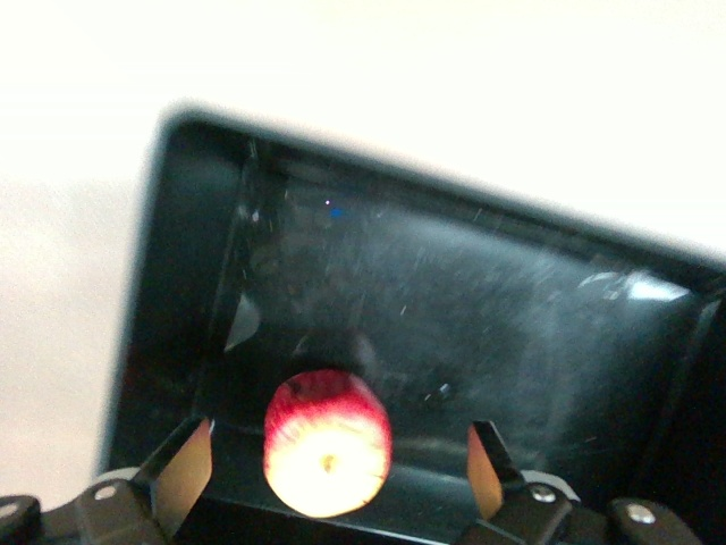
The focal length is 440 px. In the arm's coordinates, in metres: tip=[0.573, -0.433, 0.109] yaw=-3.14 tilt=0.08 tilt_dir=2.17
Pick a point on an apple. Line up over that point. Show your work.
Apple: at (327, 441)
Going straight down, the gripper lands at: (342, 352)
Error right in the picture ≈ -0.008 m
Error up in the picture ≈ -0.028 m
Picture right, in the arm's axes = (cos(yaw), sin(yaw)) = (cos(-3.14), sin(-3.14)) = (-1.000, -0.002)
Picture up, in the arm's axes = (-sin(yaw), cos(yaw)) = (0.002, -1.000)
Move = error right * picture right + error up * picture up = -0.008 * (-1.000, -0.002) + (-0.028) * (0.002, -1.000) = (0.008, 0.028) m
Target = tip + move = (0.573, -0.433) + (0.008, 0.028) = (0.581, -0.405) m
Length of the move = sqrt(0.008^2 + 0.028^2) = 0.029 m
Already lined up (within 0.02 m)? 0.029 >= 0.02, so no
